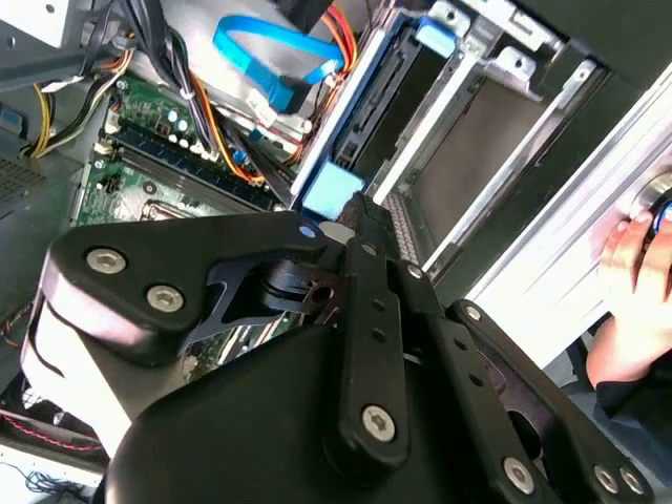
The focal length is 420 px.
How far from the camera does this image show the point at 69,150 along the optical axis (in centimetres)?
35.1

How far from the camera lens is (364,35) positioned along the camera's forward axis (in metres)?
0.25

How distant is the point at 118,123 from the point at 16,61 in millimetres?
121

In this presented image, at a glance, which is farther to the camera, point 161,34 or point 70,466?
point 70,466

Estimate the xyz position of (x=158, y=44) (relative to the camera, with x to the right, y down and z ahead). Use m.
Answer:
(-0.098, -0.113, 0.229)

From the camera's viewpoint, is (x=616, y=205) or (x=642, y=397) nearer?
(x=616, y=205)

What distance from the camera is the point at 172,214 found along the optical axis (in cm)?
36.6

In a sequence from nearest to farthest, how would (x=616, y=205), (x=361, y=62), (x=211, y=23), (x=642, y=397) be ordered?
(x=361, y=62)
(x=211, y=23)
(x=616, y=205)
(x=642, y=397)

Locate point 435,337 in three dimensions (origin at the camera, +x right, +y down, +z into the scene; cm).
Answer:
(2.4, 2.1, 9.8)

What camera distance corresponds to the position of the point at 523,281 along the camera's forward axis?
0.43 meters

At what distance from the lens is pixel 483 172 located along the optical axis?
251 millimetres

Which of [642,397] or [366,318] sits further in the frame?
[642,397]

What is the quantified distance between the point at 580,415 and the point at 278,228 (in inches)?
3.44

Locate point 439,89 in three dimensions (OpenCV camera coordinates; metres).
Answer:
(0.047, -0.072, 0.187)

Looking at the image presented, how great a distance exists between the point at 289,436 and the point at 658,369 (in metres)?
0.64

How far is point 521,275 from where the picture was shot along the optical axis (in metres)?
0.42

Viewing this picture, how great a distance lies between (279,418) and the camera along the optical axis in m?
0.07

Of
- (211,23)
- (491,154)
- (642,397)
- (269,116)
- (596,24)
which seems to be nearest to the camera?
(596,24)

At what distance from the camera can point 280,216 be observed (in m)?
0.12

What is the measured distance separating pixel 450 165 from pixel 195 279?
0.844ft

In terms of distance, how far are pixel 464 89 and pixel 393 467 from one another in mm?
318

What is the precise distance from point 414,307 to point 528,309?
1.250ft

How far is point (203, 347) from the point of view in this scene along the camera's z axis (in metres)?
0.43
